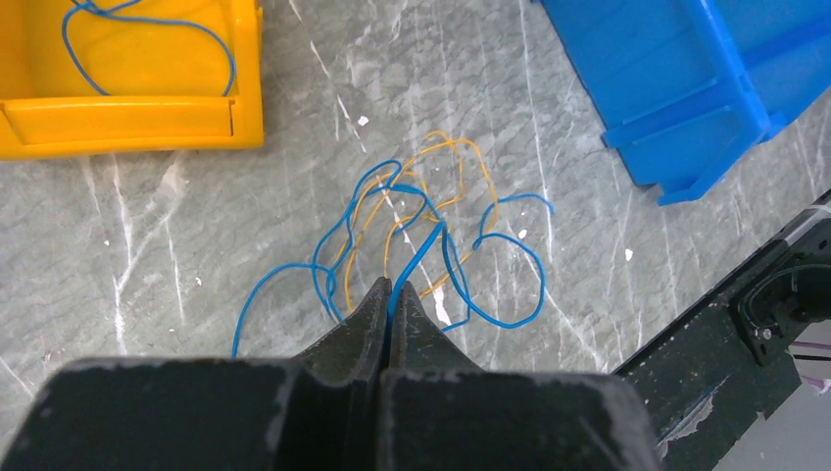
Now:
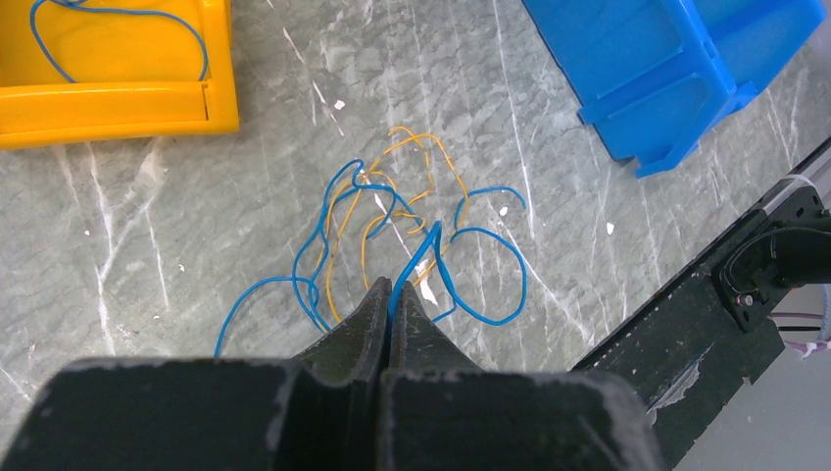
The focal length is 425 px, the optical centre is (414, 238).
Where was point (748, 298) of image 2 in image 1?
[766, 332]
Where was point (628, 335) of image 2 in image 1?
[642, 364]
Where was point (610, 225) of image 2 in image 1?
[628, 251]
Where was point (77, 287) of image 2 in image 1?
[95, 297]
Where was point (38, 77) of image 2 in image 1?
[66, 86]
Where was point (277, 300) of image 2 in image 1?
[292, 317]
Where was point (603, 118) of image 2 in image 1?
[628, 143]
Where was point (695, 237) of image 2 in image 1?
[714, 267]
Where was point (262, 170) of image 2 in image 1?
[283, 185]
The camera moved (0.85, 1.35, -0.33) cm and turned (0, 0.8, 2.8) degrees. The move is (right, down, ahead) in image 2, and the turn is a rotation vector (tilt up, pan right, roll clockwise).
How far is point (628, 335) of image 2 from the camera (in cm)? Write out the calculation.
Match in image 1: (642, 364)
Lens distortion: small
Without the rotation = (642, 364) rotated by (0, -0.8, -2.8) degrees = (640, 352)
Shift in y = 352 - 335 = 17 px
Pixels from centre = 352 - 238 = 114 px
Depth = (focal length × move down - pixels from centre × move ahead) / shift = (425 × 1.35 - 114 × (-0.33)) / 17 = (573.75 - (-37.62)) / 17 = 611.37 / 17 = 36.0 cm
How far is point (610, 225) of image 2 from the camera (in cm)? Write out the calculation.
Match in image 1: (628, 251)
Lens distortion: small
Without the rotation = (628, 251) rotated by (0, -0.8, -2.8) degrees = (621, 241)
Shift in y = 241 - 225 = 16 px
Pixels from centre = 241 - 238 = 3 px
Depth = (focal length × move down - pixels from centre × move ahead) / shift = (425 × 1.35 - 3 × (-0.33)) / 16 = (573.75 - (-0.99)) / 16 = 574.74 / 16 = 35.9 cm
